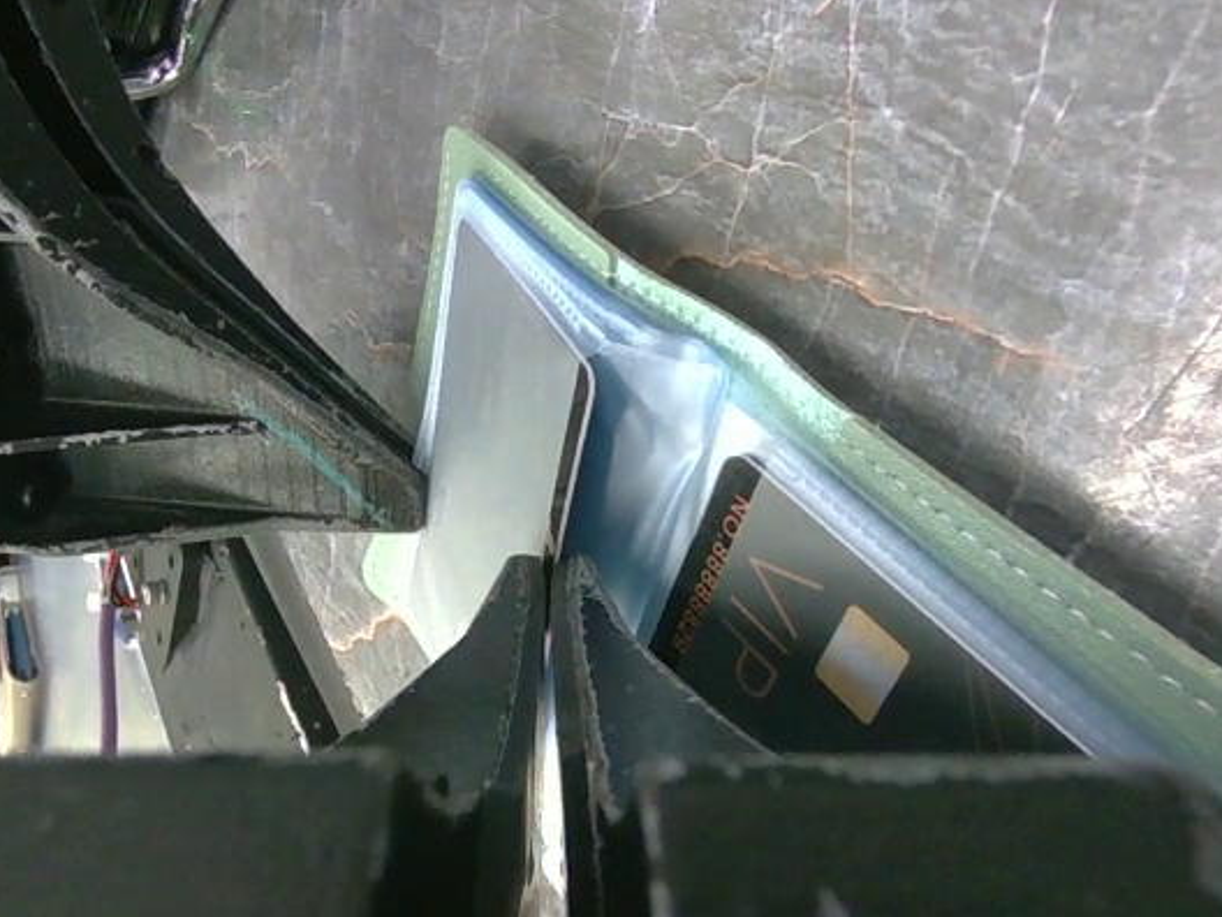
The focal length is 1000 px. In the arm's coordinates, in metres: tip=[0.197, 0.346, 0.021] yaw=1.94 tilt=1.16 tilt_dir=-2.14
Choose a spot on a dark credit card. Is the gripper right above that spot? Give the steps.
Dark credit card: pixel (799, 642)
Where the gripper would land: (624, 565)
Offset right in the picture ≈ 0.042 m
Offset up in the picture ≈ -0.003 m
Picture right, in the arm's axes = (cos(yaw), sin(yaw)) = (cos(1.94), sin(1.94)) = (-0.361, 0.933)
Picture up, in the arm's axes = (-sin(yaw), cos(yaw)) = (-0.933, -0.361)
Move = offset right × picture right + offset up × picture up = 0.042 × (-0.361, 0.933) + (-0.003) × (-0.933, -0.361) = (-0.012, 0.040) m
Target = tip + move = (0.197, 0.346) + (-0.012, 0.040) = (0.185, 0.386) m
Length of the move = √((-0.012)² + 0.040²) = 0.042 m
Lined up (within 0.02 m)? 0.042 ≥ 0.02, so no
